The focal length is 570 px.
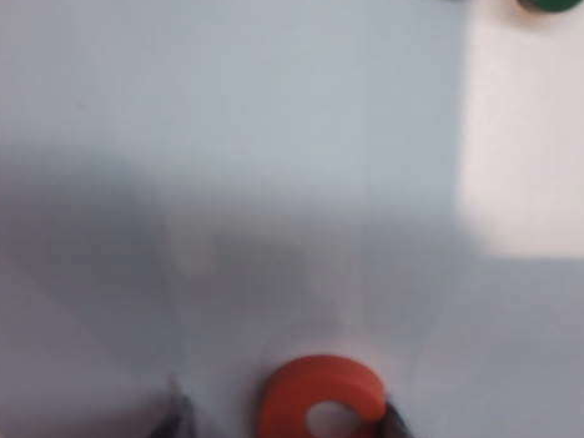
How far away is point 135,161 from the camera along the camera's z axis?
0.293 ft

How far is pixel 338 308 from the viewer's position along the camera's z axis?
0.312 feet

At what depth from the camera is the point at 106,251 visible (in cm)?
9.5

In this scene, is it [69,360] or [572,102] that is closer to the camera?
[572,102]

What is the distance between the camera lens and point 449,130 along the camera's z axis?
83 mm

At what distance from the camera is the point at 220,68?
0.272 feet

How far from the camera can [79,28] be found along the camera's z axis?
0.272 ft

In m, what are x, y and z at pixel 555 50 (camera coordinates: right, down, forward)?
(0.037, -0.024, 0.077)

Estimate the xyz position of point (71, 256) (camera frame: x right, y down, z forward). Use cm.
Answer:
(-3.6, 0.6, 9.6)

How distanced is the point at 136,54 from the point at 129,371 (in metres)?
0.054

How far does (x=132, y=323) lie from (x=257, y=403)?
0.026m

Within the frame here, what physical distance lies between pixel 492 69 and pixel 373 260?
3.5cm

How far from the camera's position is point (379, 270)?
0.092 meters

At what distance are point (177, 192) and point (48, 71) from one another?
0.025 m

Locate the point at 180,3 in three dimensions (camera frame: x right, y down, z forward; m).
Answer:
(-0.016, -0.030, 0.080)

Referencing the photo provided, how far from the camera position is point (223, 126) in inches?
3.39

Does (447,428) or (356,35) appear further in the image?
(447,428)

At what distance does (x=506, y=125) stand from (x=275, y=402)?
56 mm

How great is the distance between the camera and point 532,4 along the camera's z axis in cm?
7.2

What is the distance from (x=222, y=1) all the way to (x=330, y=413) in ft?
0.224
